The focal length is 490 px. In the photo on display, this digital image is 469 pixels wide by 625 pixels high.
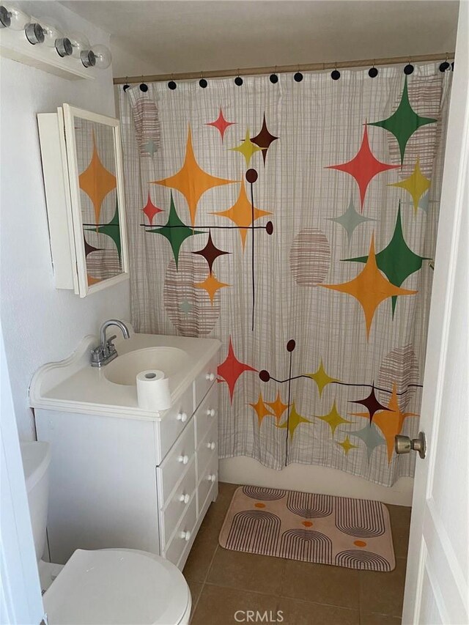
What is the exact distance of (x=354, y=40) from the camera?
2.16 m

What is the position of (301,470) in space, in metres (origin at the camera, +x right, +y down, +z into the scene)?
(0.35, 0.83, 2.58)

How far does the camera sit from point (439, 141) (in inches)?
79.9

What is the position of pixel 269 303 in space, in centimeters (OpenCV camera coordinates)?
(17, -4, 238)

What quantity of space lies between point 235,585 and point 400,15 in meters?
2.35

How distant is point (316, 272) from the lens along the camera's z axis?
229cm

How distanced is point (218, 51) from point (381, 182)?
98cm

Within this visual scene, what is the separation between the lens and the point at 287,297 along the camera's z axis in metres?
2.34

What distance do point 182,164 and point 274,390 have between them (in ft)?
3.91

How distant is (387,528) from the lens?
2330 mm

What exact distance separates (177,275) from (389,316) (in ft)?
3.39

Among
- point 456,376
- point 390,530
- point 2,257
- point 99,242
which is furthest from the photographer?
point 390,530

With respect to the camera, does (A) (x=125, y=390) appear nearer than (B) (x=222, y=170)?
Yes

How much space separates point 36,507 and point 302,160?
5.60ft

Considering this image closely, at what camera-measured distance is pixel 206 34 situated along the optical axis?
6.81ft

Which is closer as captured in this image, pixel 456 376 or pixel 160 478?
pixel 456 376

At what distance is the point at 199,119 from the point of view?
2.22 m

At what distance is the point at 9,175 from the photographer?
1.58 m

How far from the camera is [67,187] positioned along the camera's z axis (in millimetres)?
1729

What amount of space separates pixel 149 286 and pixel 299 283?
76 centimetres

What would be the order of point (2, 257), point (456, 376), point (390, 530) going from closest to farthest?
point (456, 376)
point (2, 257)
point (390, 530)

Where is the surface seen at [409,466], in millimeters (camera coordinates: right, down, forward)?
(869, 765, 2436)
